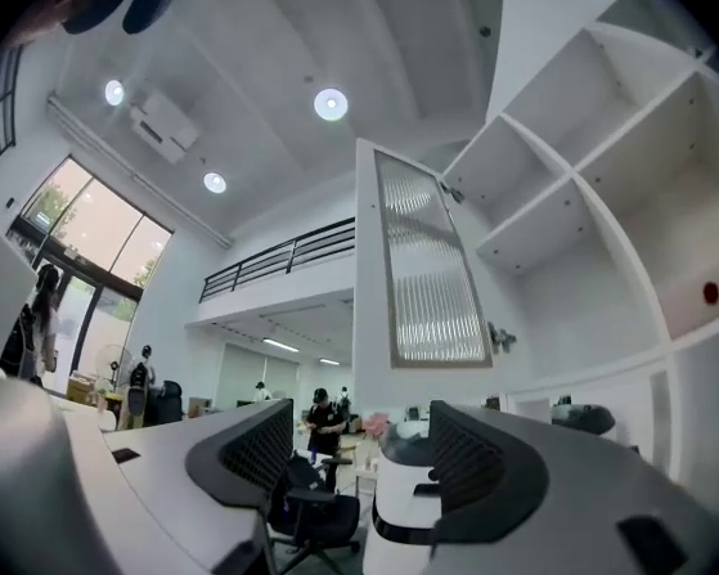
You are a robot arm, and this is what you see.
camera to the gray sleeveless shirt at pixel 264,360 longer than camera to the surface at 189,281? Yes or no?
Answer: No gray sleeveless shirt in view, so I can't say.
quick check: the surface at 383,467 or the door at pixel 431,274 closer to cam?
Answer: The door at pixel 431,274
Say the depth of the surface at 426,344. Give it in centimeters.
Answer: 25 cm
